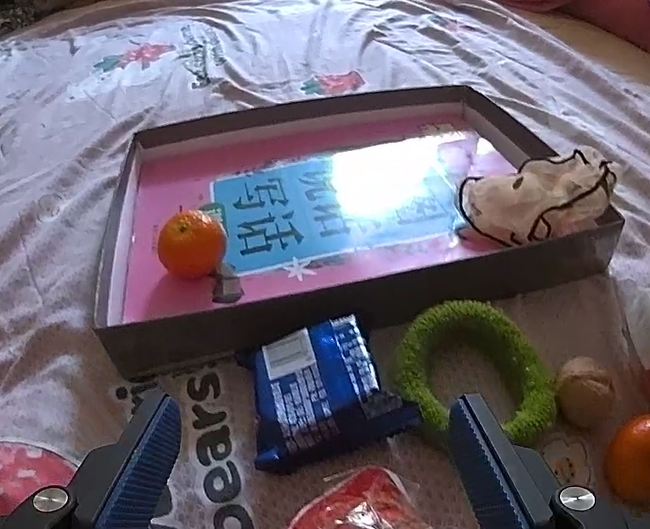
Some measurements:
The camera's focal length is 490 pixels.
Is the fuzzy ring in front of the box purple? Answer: No, it's green.
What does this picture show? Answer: A gripper is over a patterned cloth with a shallow box holding an orange fruit, with a blue packet, a fuzzy green ring, a walnut and another orange fruit in front of it.
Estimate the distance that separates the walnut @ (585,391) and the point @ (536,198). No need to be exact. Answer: About 10 cm.
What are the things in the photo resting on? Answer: A pale, patterned cloth, like a bedsheet.
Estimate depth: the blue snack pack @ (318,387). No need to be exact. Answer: About 19 cm.
